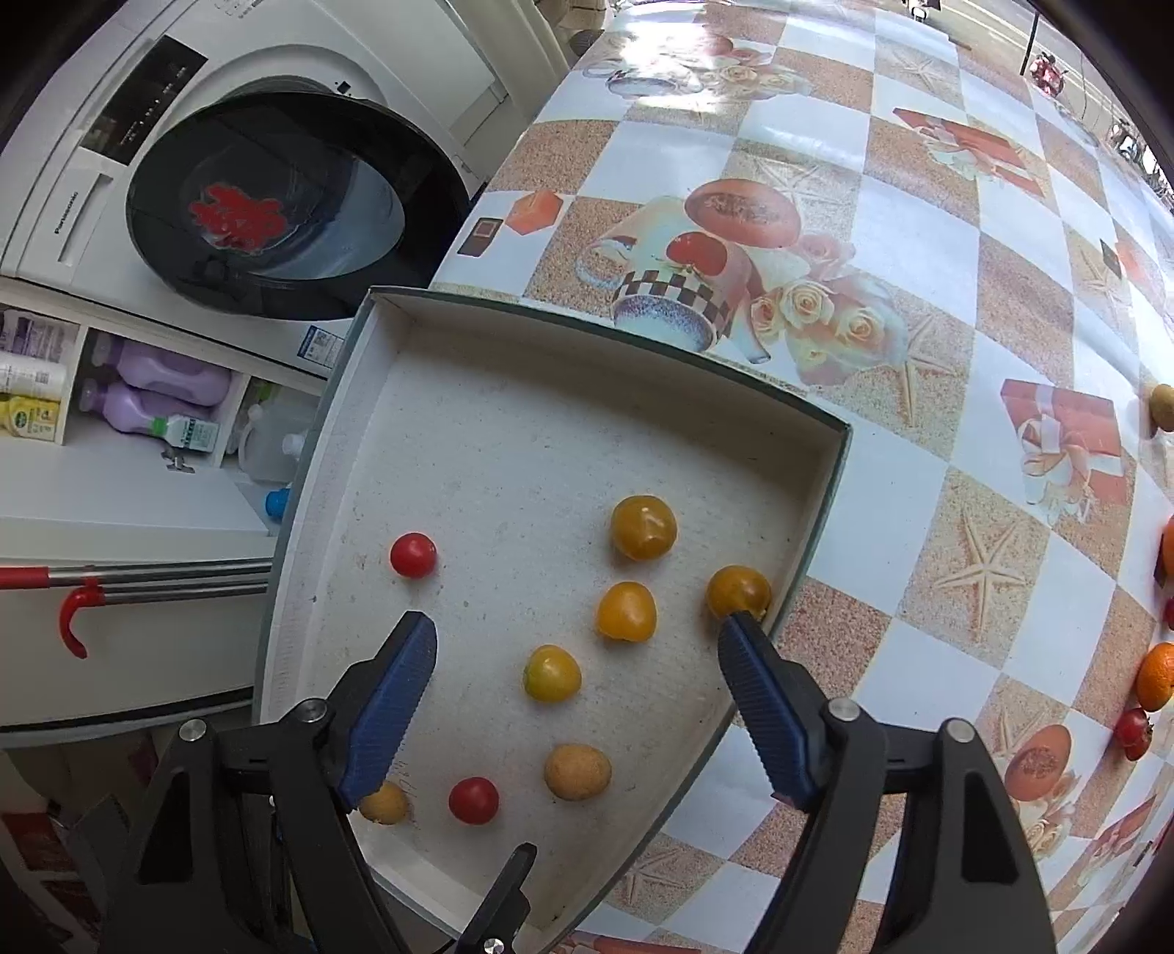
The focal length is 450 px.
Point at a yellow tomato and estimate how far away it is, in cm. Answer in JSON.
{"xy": [625, 614], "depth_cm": 14.8}
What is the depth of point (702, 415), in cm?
16.0
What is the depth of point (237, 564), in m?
0.417
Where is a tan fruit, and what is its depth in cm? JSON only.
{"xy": [577, 773], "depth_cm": 14.5}
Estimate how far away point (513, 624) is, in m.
0.178
